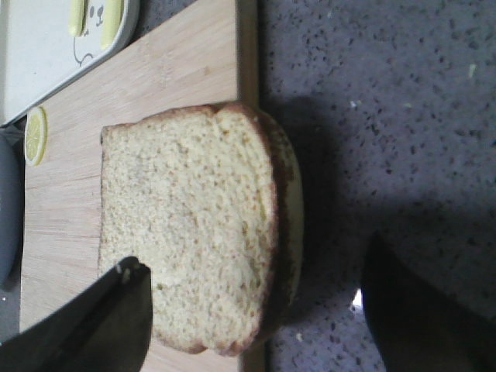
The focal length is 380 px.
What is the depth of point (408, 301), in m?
0.085
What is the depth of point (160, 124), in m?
0.194
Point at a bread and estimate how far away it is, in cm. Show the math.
Location: (202, 201)
Endpoints: (198, 351), (203, 106)
Size in the image = sqrt((203 - 198)^2 + (351 - 106)^2) = 245 px
Actual size: about 10.5 cm
Distance from the camera = focal length * actual size / size in the image = 380 * 10.5 / 245 = 16.3 cm
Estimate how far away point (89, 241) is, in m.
0.287
